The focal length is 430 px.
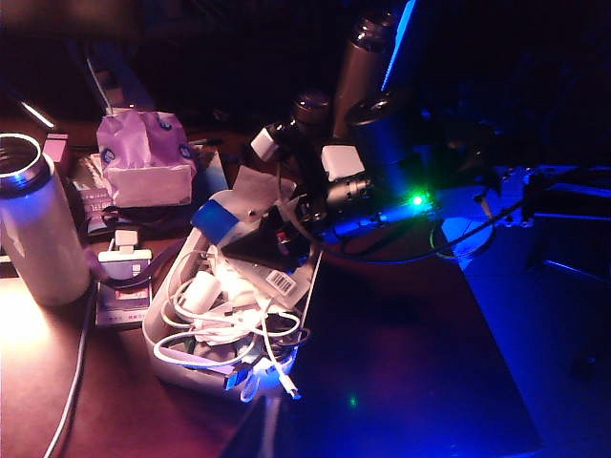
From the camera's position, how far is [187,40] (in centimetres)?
90.2

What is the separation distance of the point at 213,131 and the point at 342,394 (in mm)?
476

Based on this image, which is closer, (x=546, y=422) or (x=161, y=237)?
(x=161, y=237)

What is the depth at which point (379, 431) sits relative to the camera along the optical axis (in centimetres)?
47.3

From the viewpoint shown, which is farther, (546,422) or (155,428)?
(546,422)

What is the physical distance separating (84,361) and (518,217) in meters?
0.45

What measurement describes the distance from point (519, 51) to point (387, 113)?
1.52m

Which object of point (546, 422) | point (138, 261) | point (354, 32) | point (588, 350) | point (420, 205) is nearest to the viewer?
point (420, 205)

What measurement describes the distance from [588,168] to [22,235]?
0.49 m

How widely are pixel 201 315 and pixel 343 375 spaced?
0.591 feet

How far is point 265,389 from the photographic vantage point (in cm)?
44.4

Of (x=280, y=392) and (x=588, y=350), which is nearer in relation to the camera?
(x=280, y=392)

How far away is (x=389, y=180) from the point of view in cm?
36.6

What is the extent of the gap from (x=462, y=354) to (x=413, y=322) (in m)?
0.07

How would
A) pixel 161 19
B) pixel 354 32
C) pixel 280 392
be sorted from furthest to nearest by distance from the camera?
1. pixel 161 19
2. pixel 354 32
3. pixel 280 392

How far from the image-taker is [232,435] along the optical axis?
0.44 meters

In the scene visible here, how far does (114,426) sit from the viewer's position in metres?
0.43

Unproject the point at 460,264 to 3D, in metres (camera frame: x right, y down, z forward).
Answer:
(0.221, 0.052, 0.652)

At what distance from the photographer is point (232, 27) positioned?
3.138ft

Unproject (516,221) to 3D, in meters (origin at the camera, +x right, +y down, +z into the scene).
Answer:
(0.158, -0.006, 0.339)

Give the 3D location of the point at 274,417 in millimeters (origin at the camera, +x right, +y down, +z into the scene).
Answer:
(-42, 200, 464)

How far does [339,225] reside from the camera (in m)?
0.41

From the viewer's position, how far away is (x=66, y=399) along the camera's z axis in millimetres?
437
